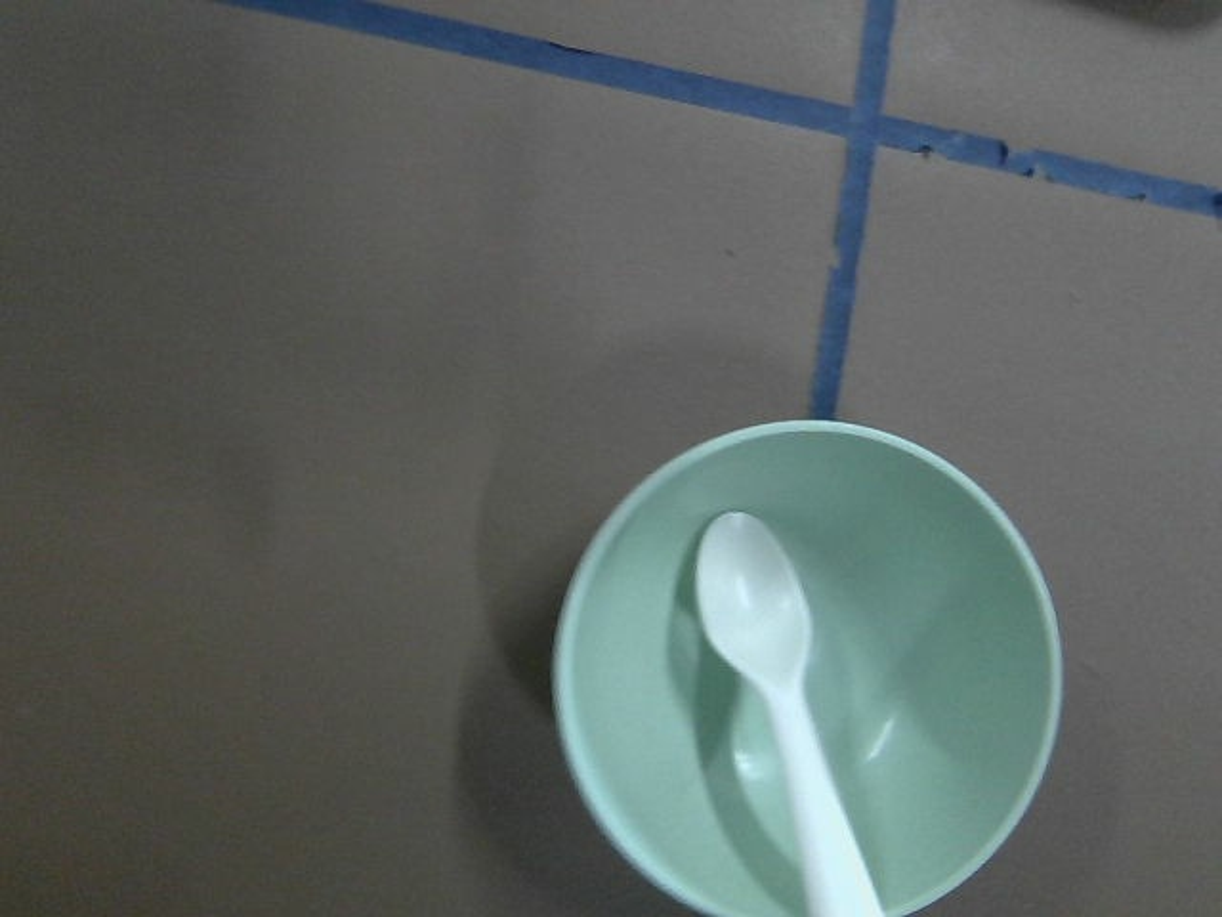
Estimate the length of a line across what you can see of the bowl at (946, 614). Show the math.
Real span ≈ 13.7 cm
Edges: (554, 668), (1060, 668)
Apparent span = 1060 - 554 = 506 px
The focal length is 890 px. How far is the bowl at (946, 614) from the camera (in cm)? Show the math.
Distance from the camera = focal length · real span / apparent span = 890 · 13.7 / 506 = 24.1 cm
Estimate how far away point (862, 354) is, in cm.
29.1
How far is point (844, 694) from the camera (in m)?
0.282
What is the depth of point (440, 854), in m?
0.276
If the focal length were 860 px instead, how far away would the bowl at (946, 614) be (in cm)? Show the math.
Distance from the camera = focal length · real span / apparent span = 860 · 13.7 / 506 = 23.3 cm
